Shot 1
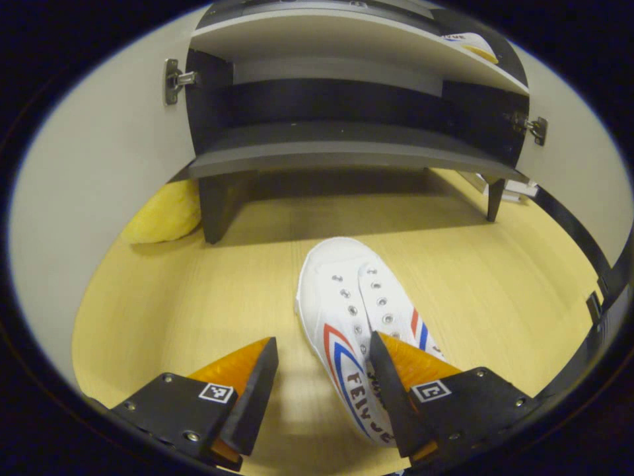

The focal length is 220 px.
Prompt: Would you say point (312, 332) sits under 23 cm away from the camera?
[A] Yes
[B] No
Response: A

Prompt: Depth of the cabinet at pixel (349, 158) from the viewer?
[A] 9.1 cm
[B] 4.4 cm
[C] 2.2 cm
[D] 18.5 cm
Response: D

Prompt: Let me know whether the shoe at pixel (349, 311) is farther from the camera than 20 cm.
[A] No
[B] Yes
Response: A

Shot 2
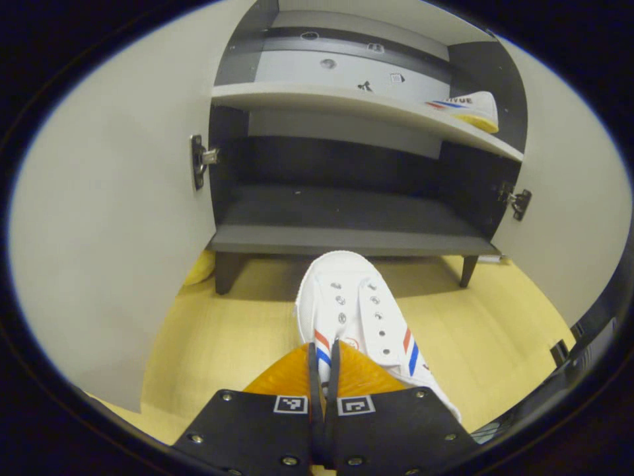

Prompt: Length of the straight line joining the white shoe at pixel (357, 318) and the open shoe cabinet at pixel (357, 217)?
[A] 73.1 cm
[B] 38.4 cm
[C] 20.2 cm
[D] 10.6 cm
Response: C

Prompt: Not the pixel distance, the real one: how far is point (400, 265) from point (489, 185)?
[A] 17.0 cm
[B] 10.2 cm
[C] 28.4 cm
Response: C

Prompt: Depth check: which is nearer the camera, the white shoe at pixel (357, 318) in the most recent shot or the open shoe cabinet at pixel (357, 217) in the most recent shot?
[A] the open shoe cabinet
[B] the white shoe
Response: B

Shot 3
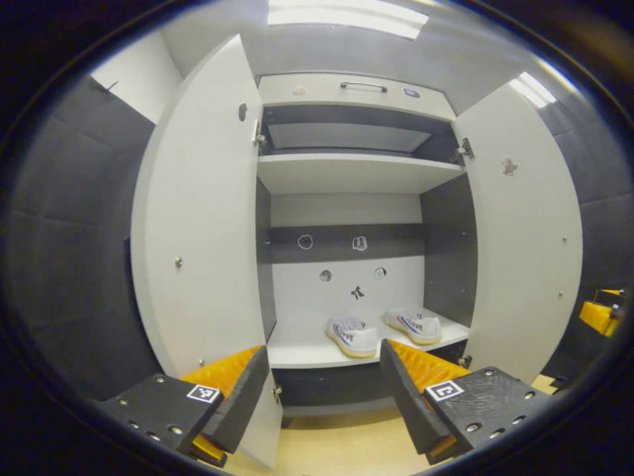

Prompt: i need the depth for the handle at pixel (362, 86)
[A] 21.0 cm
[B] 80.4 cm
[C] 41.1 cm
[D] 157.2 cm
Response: C

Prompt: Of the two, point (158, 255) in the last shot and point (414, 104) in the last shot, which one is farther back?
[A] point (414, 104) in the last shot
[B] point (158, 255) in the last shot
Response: A

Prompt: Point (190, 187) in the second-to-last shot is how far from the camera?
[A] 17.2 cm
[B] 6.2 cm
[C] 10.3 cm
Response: A

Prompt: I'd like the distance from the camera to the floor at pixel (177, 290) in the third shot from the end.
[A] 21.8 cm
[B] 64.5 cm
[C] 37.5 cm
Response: A

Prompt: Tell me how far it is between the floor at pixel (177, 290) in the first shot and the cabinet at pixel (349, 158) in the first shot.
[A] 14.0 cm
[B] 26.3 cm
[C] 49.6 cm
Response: B

